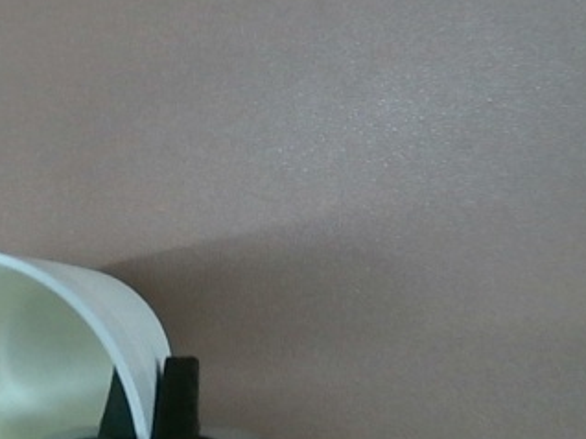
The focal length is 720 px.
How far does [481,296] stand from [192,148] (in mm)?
96

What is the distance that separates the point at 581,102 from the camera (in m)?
0.222

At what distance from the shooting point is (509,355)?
222 millimetres

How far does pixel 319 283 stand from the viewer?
0.218m

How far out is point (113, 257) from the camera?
0.214 m

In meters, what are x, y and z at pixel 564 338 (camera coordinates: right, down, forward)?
(0.078, 0.034, 0.223)

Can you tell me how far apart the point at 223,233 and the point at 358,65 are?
65mm

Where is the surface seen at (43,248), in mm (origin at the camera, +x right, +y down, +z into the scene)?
(-76, 9, 213)

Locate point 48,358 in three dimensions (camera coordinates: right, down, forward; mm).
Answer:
(-71, 40, 204)

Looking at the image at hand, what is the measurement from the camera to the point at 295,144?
0.217m

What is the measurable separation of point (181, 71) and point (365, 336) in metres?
0.097

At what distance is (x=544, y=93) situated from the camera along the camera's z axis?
0.221m

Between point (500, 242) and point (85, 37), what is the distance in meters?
0.140

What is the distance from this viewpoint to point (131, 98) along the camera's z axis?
213 mm

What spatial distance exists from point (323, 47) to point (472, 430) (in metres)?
0.120

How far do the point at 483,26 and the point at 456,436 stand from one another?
12.1 centimetres

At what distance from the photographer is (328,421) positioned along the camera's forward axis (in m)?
0.219

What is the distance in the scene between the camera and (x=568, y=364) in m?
0.223
